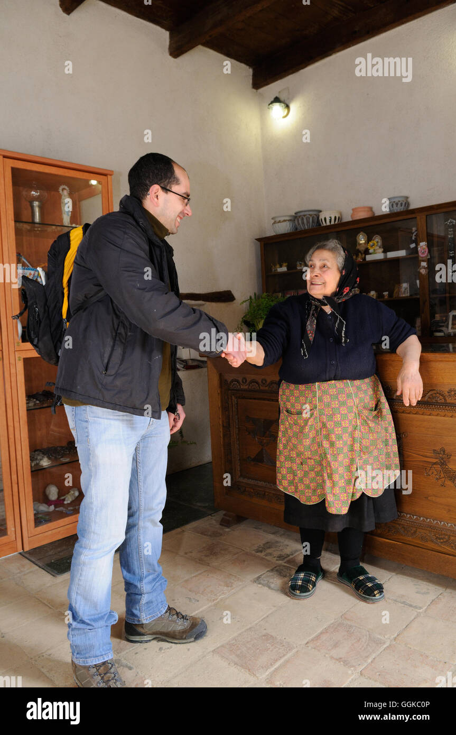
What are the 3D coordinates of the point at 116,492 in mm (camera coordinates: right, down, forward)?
(-346, 387, 1601)

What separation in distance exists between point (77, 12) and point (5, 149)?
119 centimetres

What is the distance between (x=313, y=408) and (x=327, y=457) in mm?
203

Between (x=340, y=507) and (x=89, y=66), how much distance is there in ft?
10.8

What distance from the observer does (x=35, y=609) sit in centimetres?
220

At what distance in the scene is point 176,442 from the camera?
4109 millimetres

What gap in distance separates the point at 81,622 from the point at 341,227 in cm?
358

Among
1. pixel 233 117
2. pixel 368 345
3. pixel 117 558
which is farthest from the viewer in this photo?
pixel 233 117

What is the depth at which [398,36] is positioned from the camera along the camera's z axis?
4.04 metres

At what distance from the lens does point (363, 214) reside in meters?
4.20

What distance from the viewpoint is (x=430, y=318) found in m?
3.83

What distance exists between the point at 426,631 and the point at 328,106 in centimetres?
416

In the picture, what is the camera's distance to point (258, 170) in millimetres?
4961

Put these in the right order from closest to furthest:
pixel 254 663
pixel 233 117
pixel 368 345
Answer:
1. pixel 254 663
2. pixel 368 345
3. pixel 233 117

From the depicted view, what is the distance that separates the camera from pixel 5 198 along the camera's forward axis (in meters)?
2.67

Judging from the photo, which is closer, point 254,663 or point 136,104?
point 254,663

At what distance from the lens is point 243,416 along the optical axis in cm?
283

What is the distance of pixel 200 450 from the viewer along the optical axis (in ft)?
14.7

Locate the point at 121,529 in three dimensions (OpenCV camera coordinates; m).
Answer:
(-0.34, 0.52, 1.65)

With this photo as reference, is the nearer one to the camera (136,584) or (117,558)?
(136,584)

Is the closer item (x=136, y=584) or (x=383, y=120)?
(x=136, y=584)

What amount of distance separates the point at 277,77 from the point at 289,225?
4.61 ft

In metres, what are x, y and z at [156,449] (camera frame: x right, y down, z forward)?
(-0.25, 0.29, 1.82)
